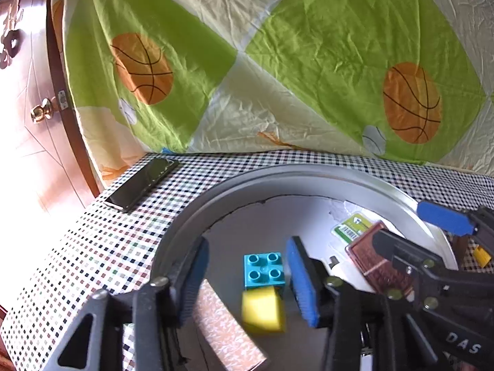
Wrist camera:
Looking at this photo, what's the depth of the yellow block at (263, 311)?
Answer:
13.6 centimetres
Looking at this photo, what's the depth of the teal block at (263, 269)?
Answer:
15.7 centimetres
The teal block at (263, 269) — how wide is it in reality?
Answer:
3.1 centimetres
Work out how far the teal block at (263, 269) is from the yellow block at (263, 311).
Answer:
3.4 centimetres
